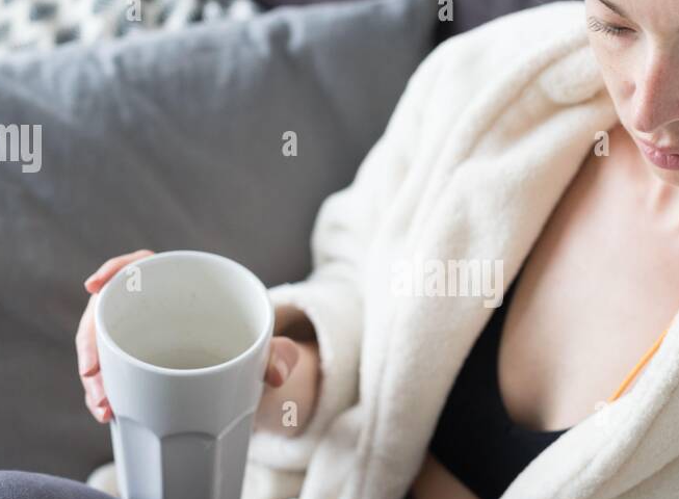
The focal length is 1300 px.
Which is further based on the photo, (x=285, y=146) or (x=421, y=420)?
(x=285, y=146)

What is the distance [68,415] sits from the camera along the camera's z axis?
134 cm

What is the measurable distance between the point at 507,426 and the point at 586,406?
8cm

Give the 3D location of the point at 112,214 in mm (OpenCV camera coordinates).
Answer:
(-230, -35, 1357)

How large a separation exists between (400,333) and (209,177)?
1.05 feet

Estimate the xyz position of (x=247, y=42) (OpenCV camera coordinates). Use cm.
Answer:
(-10, -22, 143)

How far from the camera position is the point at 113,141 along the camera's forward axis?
1372 millimetres

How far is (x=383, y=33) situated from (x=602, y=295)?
1.50 ft

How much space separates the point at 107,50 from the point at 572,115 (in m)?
0.52

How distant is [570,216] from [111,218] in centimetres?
47

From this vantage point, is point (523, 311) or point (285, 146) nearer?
point (523, 311)

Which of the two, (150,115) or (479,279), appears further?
(150,115)

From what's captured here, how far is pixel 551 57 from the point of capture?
119cm

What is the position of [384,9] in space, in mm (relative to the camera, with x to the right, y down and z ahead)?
(50, -263, 1451)

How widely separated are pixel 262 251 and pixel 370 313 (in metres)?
0.21

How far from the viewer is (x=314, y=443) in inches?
48.8

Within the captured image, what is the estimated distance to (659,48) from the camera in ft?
2.90

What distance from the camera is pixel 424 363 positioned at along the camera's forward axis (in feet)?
3.83

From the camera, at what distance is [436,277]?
3.86 feet

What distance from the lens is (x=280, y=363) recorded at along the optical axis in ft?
3.80

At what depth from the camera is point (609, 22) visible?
36.2 inches
